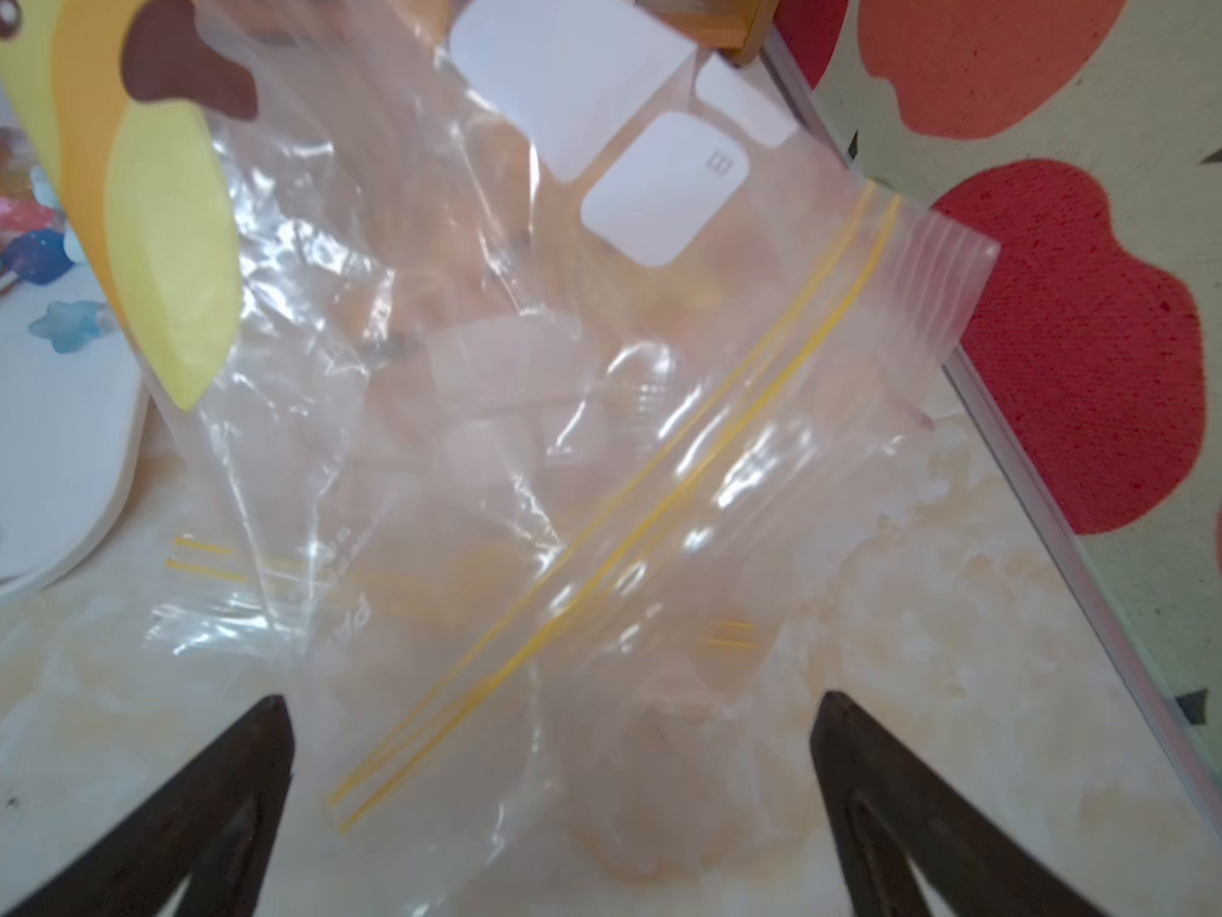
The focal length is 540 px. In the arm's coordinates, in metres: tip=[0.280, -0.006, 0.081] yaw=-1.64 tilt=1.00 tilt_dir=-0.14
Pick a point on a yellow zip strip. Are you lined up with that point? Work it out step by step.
Yellow zip strip: at (365, 772)
Going straight down, the gripper lands at: (524, 741)
Gap right in the image ≈ -0.045 m
Gap up in the image ≈ -0.008 m
Image right, in the arm's axes = (cos(yaw), sin(yaw)) = (cos(-1.64), sin(-1.64)) = (-0.069, -0.998)
Image up, in the arm's axes = (-sin(yaw), cos(yaw)) = (0.998, -0.069)
Move = gap right × image right + gap up × image up = -0.045 × (-0.069, -0.998) + (-0.008) × (0.998, -0.069) = (-0.005, 0.045) m
Target = tip + move = (0.280, -0.006) + (-0.005, 0.045) = (0.275, 0.039) m
Length of the move = √((-0.005)² + 0.045²) = 0.045 m
Lined up (within 0.02 m)? 0.045 ≥ 0.02, so no
